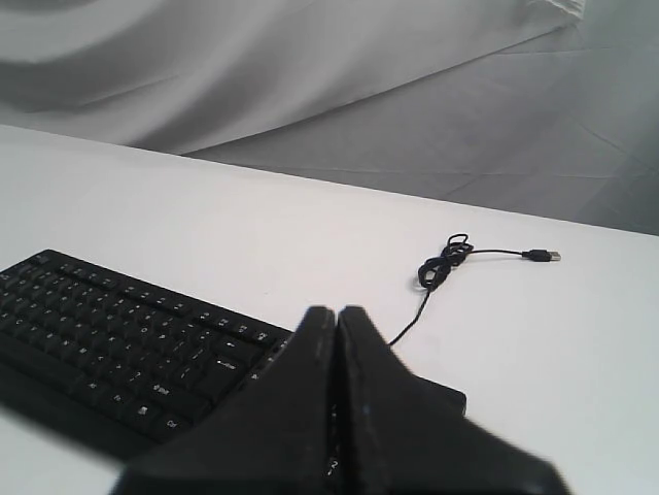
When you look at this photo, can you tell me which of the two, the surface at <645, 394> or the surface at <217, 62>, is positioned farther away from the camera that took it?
surface at <217, 62>

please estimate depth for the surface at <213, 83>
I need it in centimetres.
94.9

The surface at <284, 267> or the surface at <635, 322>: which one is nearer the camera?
surface at <635, 322>

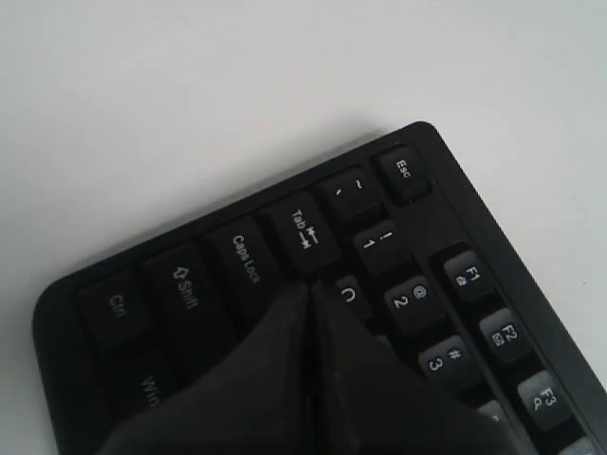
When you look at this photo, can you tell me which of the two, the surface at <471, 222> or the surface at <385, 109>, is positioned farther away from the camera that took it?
surface at <385, 109>

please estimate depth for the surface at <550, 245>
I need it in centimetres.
17.2

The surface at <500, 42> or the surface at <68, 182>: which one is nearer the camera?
surface at <68, 182>

